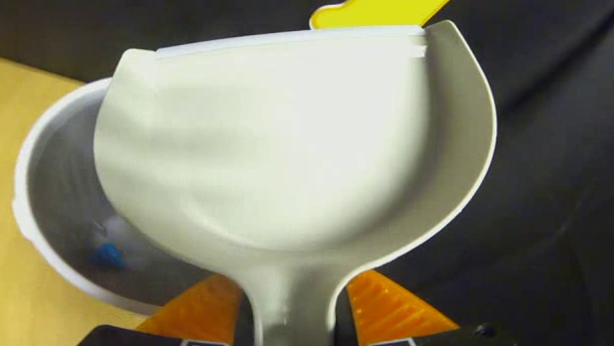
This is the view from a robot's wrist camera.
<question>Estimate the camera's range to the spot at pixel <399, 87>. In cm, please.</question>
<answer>about 16.2 cm</answer>
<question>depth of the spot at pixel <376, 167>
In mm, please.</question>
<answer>about 158 mm</answer>
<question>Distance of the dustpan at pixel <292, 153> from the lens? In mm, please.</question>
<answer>about 162 mm</answer>
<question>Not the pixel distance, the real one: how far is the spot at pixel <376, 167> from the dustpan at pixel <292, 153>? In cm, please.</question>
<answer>about 4.3 cm</answer>
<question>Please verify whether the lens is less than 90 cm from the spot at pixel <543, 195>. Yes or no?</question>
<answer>yes</answer>
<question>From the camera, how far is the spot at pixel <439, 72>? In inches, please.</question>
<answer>about 6.4 in</answer>
